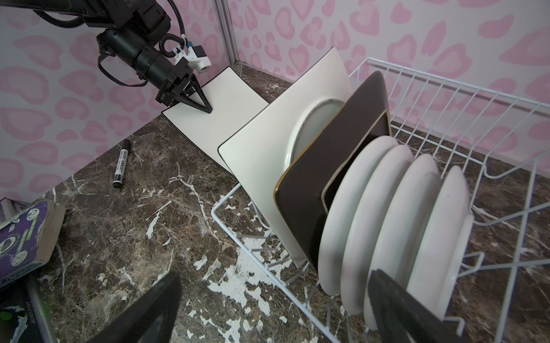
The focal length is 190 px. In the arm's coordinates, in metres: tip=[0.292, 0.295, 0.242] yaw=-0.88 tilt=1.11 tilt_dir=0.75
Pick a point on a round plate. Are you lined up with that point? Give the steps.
Round plate: pixel (392, 167)
Going straight down, the gripper lands at: (288, 310)
Gap right in the picture: about 0.112 m
Gap up in the picture: about 0.098 m
Picture right, in the arm's axes = (cos(yaw), sin(yaw)) = (cos(-0.88), sin(-0.88)) = (0.637, -0.771)
Picture up, in the arm's axes = (-sin(yaw), cos(yaw)) = (0.771, 0.637)
Move = gap right * picture right + gap up * picture up = 0.112 * (0.637, -0.771) + 0.098 * (0.771, 0.637) = (0.147, -0.024) m
Target = tip + move = (0.292, 0.295) + (0.147, -0.024) = (0.439, 0.271) m
Length of the move = sqrt(0.147^2 + (-0.024)^2) = 0.149 m
Lined up (within 0.02 m)? 0.149 >= 0.02, so no
